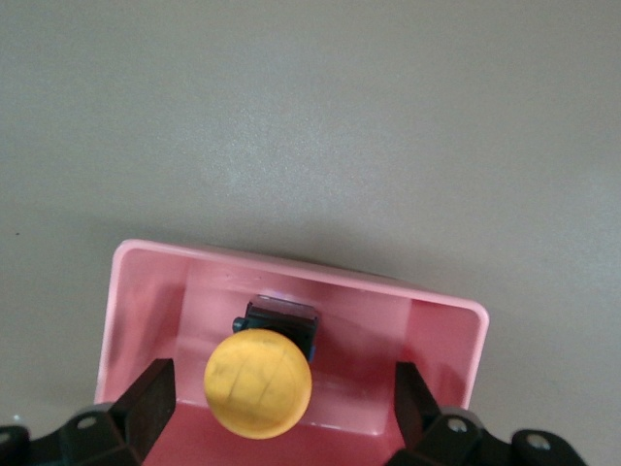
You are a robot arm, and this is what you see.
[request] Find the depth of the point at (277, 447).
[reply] approx. 19.7 centimetres
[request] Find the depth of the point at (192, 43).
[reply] approx. 20.1 centimetres
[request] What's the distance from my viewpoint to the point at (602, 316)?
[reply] approx. 21.9 centimetres
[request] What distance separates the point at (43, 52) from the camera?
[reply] approx. 20.0 centimetres
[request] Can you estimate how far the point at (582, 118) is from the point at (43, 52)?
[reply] approx. 29.9 centimetres
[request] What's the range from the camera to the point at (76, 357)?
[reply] approx. 21.3 centimetres
